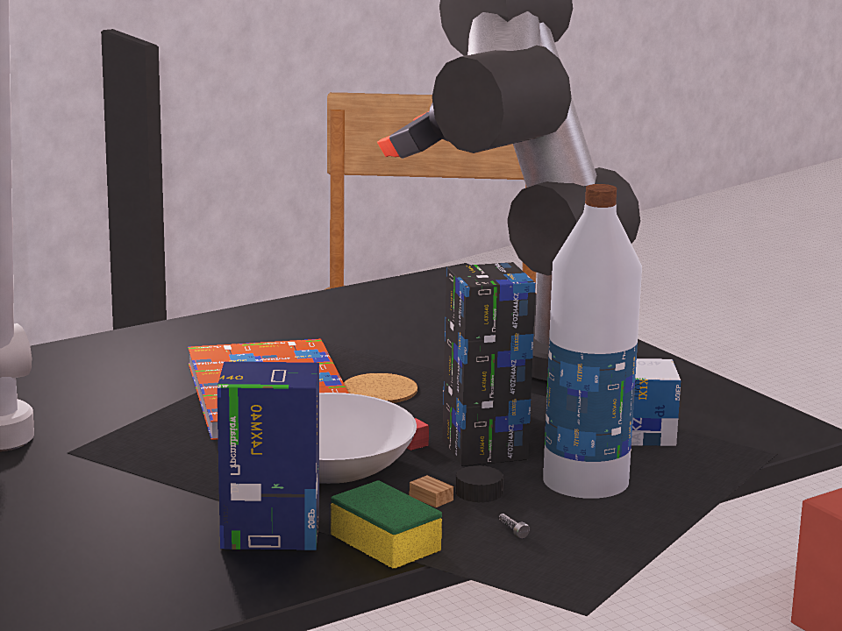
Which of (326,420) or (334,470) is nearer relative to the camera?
(334,470)

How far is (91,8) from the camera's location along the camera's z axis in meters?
4.216

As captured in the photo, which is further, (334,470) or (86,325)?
(86,325)

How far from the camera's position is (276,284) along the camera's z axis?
4.832 metres

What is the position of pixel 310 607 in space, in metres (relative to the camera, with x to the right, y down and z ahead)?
(-0.098, 0.260, 1.592)

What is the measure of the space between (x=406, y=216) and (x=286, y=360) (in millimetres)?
3028

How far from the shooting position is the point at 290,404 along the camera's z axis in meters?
1.634

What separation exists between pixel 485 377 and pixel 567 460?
0.125 metres

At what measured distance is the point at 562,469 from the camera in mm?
1804

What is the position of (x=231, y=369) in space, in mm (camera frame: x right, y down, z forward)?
(-176, 50, 1670)

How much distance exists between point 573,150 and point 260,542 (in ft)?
2.128

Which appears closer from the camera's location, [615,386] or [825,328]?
[615,386]

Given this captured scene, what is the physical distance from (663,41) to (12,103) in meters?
2.343

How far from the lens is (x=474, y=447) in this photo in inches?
73.58

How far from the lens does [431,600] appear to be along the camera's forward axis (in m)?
3.302

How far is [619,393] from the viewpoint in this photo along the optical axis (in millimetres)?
1775

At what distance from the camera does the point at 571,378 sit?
1.768 meters
